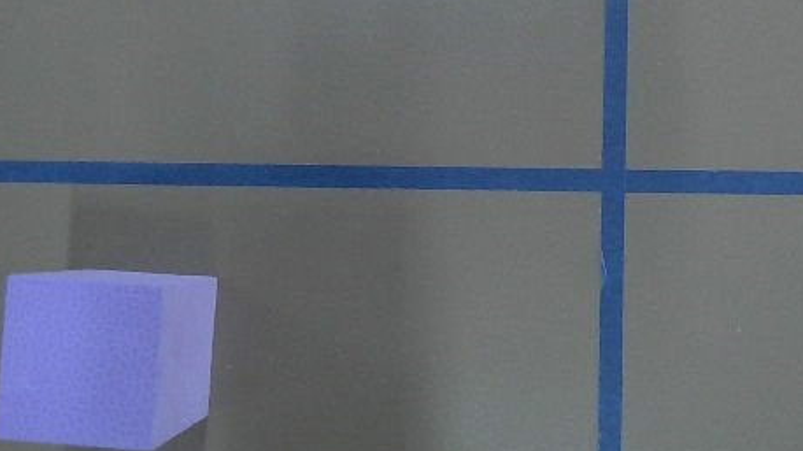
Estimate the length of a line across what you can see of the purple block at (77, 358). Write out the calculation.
Actual size ≈ 8.1 cm
Endpoints: (1, 354), (211, 366)
Size in pixels = sqrt((211 - 1)^2 + (366 - 354)^2) = 210 px
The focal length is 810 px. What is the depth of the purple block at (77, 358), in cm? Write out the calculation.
Distance = focal length * actual size / size in pixels = 810 * 8.1 / 210 = 31.2 cm
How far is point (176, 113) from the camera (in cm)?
36.1
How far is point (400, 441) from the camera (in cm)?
35.1
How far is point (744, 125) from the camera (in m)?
0.349
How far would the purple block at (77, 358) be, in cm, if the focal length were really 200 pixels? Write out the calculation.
Distance = focal length * actual size / size in pixels = 200 * 8.1 / 210 = 7.7 cm
